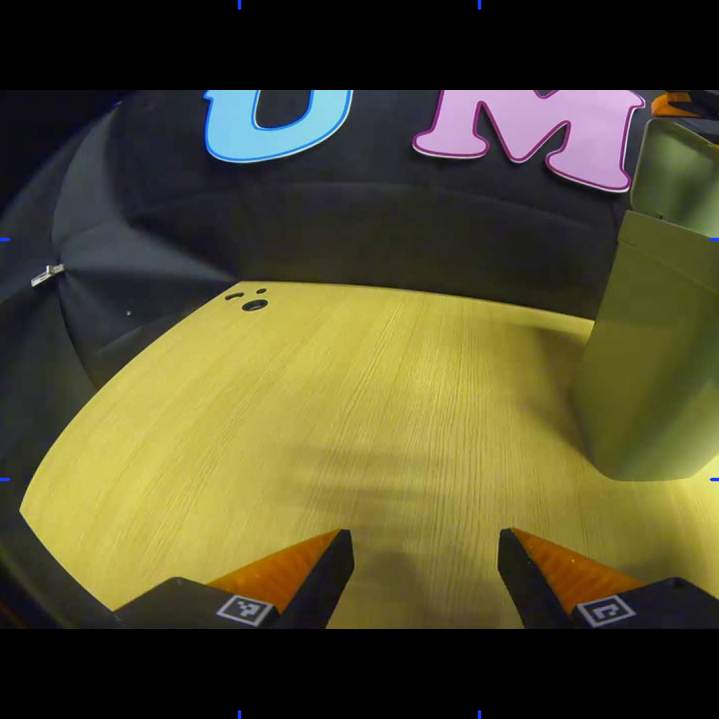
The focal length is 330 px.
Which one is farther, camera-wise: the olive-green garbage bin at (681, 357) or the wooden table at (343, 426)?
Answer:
the wooden table
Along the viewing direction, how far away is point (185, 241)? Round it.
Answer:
63 centimeters
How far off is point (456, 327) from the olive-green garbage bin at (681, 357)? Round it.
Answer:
39 centimeters
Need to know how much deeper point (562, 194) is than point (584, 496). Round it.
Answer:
15 centimeters
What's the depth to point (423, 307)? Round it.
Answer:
60 centimeters
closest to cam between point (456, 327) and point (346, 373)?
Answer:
point (346, 373)
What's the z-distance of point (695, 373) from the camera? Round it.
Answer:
14 centimeters
